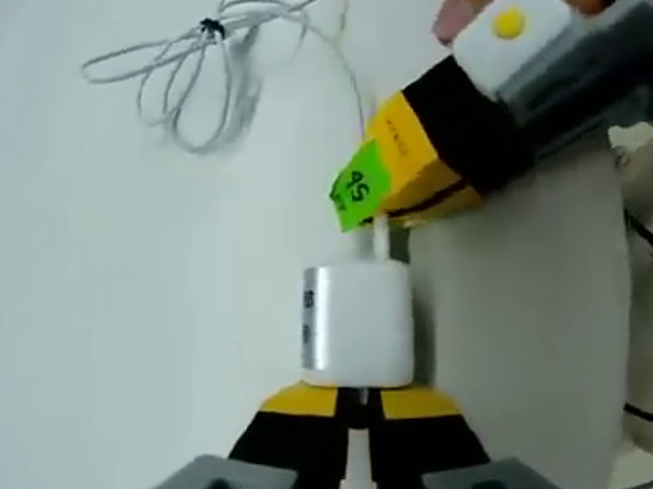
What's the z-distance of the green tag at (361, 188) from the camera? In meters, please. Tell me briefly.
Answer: The green tag at (361, 188) lies at roughly 0.118 m from the camera.
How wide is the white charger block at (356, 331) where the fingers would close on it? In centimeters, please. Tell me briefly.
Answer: To fit around the white charger block at (356, 331), the fingers should spread 3.2 cm.
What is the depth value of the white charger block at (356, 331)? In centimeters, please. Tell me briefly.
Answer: The range from the camera to the white charger block at (356, 331) is 9.5 cm.
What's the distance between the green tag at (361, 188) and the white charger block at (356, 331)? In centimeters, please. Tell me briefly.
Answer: Straight-line distance, the green tag at (361, 188) to the white charger block at (356, 331): 4.8 cm.
